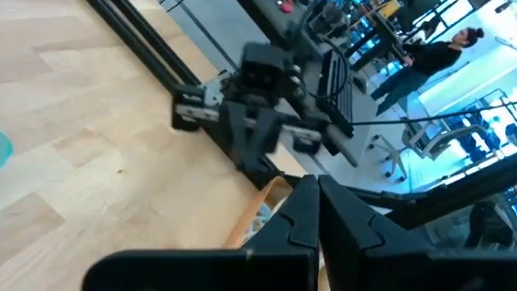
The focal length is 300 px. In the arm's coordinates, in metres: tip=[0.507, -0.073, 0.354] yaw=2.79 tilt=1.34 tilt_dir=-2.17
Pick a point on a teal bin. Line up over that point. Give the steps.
Teal bin: pixel (3, 149)
Going straight down, the gripper lands: below the image
Offset right in the image: about -0.124 m
Offset up in the image: about 0.142 m
Image right, in the arm's axes = (cos(yaw), sin(yaw)) = (cos(2.79), sin(2.79)) = (-0.939, 0.344)
Image up, in the arm's axes = (-sin(yaw), cos(yaw)) = (-0.344, -0.939)
Move = offset right * image right + offset up * image up = -0.124 * (-0.939, 0.344) + 0.142 * (-0.344, -0.939) = (0.068, -0.176) m
New position = tip + move = (0.507, -0.073) + (0.068, -0.176) = (0.575, -0.249) m
Distance to move = sqrt(0.068^2 + (-0.176)^2) = 0.189 m
Lined up already (within 0.02 m)? 0.189 >= 0.02, so no
